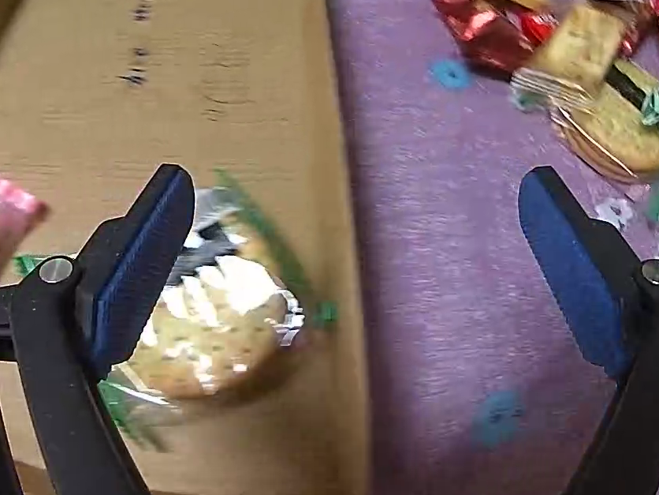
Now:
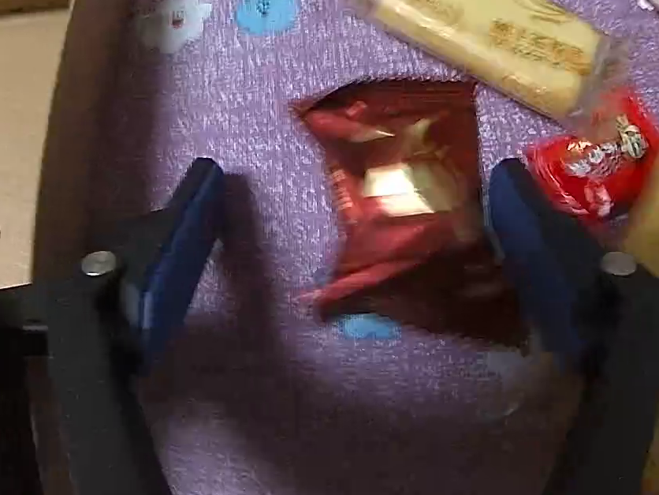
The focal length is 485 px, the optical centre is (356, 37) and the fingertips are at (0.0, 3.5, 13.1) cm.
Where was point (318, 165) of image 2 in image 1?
[437, 21]
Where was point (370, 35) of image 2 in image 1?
out of view
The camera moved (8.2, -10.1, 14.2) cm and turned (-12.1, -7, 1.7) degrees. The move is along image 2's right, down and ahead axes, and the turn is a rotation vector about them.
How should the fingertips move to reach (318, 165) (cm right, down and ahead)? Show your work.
In image 1: (437, 21)
Lens distortion: small
Corrected for the turn = (437, 21) rotated by (12.1, 7, -1.7) degrees = (501, -89)
Disparity in y = -89 - 165 = -254 px
Pixels from centre = -89 - 37 = -126 px
Depth = (focal length * move down - pixels from centre * move ahead) / disparity = (485 * (-10.1) - (-126) * 14.2) / (-254) = (-4898.5 - (-1789.2)) / (-254) = -3109.3 / (-254) = 12.2 cm
Right of the camera = (x - centre x) * depth / focal length = (318 - 356) * 12.2 / 485 = -1.0 cm
Down from the camera = (y - centre y) * depth / focal length = (165 - 37) * 12.2 / 485 = 3.2 cm
Offset = (right, down, depth) - fingertips = (-1.0, 3.2, 12.2) - (0.0, 3.5, 13.1) = (-1.0, -0.3, -0.9) cm
Is that point where the fingertips would close? yes
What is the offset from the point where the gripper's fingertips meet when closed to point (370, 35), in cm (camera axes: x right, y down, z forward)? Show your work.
In image 1: out of view, so can't triangulate
Depth by eye ~ 14.7 cm
Right of the camera = (x - centre x) * depth / focal length = (370 - 356) * 14.7 / 485 = 0.4 cm
Down from the camera = (y - centre y) * depth / focal length = (35 - 37) * 14.7 / 485 = -0.1 cm
Offset = (right, down, depth) - fingertips = (0.4, -0.1, 14.7) - (0.0, 3.5, 13.1) = (0.4, -3.6, 1.6) cm
Is that point where the fingertips would close? no
